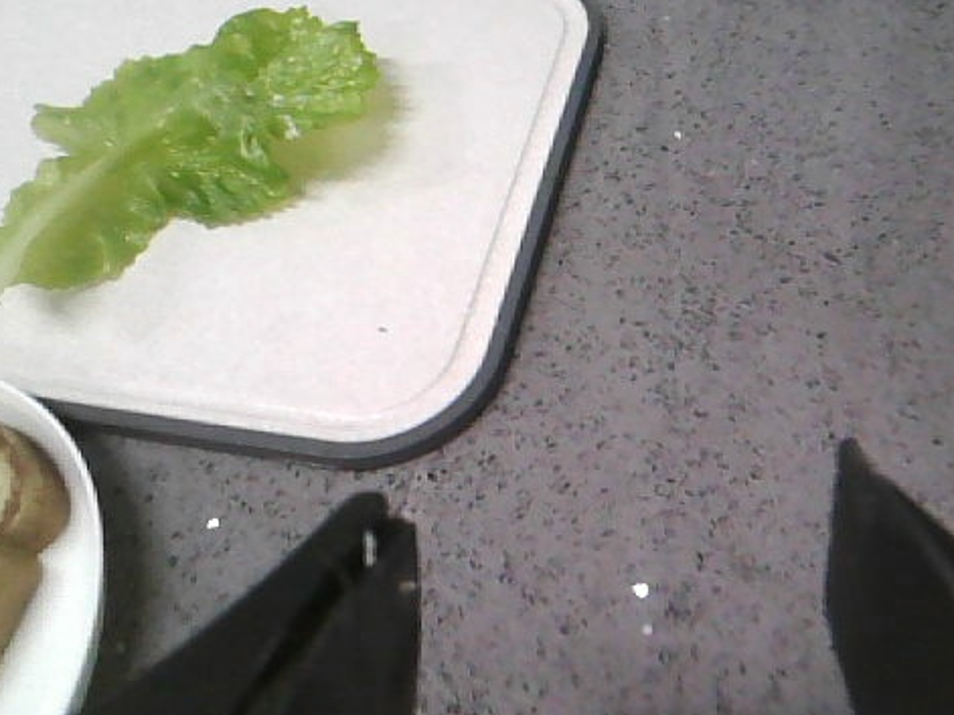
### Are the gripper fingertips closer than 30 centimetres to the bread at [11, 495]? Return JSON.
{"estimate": true}

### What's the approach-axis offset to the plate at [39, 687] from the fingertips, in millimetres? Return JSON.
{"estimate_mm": 109}

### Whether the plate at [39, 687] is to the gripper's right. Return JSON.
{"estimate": false}

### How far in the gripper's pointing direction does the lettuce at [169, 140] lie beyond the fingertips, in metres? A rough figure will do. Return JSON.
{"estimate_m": 0.26}

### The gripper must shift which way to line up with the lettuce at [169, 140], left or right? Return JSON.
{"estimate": "left"}

